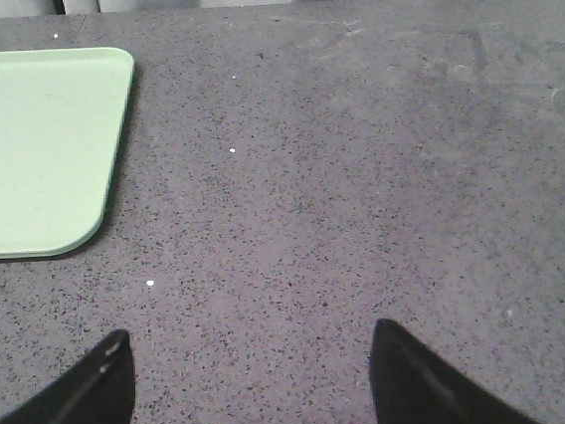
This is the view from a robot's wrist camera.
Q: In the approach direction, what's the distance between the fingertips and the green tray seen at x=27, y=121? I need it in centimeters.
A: Around 34.9 cm to go.
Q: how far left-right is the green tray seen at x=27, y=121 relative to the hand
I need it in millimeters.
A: 204 mm to the left, more or less.
